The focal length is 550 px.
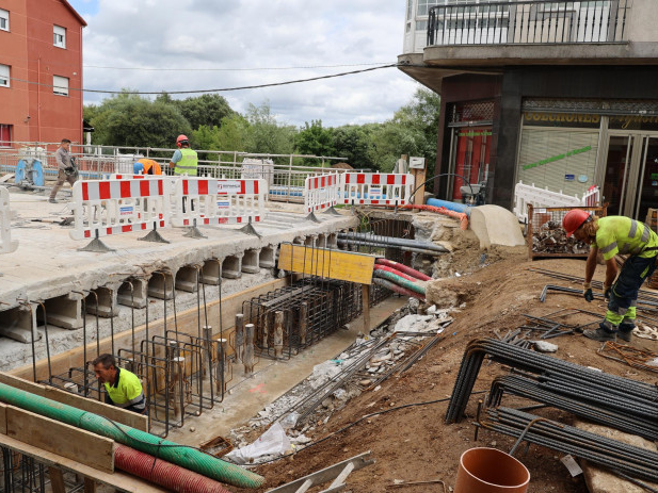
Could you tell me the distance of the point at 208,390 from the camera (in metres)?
10.0

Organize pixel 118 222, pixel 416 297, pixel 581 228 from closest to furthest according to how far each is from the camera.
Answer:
pixel 581 228 < pixel 118 222 < pixel 416 297

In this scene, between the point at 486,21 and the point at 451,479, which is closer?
the point at 451,479

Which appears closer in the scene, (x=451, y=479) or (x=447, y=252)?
(x=451, y=479)

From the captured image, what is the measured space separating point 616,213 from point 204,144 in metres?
44.0

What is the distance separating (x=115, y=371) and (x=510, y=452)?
4031mm

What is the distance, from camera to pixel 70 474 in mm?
7130

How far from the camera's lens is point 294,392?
9.92 m

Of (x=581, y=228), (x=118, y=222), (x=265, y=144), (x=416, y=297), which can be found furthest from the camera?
(x=265, y=144)

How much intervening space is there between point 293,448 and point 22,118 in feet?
89.5

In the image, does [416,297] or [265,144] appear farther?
[265,144]

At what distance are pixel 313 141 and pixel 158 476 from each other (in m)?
46.2

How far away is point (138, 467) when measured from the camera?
4.44 meters

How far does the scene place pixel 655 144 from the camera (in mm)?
14895

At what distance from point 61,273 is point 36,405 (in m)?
3.35

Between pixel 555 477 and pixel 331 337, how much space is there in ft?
31.7

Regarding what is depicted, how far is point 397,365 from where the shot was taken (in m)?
8.35

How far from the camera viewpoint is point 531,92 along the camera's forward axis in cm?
1573

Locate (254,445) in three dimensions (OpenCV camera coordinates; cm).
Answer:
(-94, 251, 693)

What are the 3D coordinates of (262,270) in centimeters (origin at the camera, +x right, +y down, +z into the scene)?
(-153, 57, 1270)

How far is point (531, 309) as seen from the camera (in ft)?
25.5

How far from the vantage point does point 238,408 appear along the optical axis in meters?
9.34

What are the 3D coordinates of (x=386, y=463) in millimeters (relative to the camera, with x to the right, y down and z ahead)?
(463, 1751, 4440)
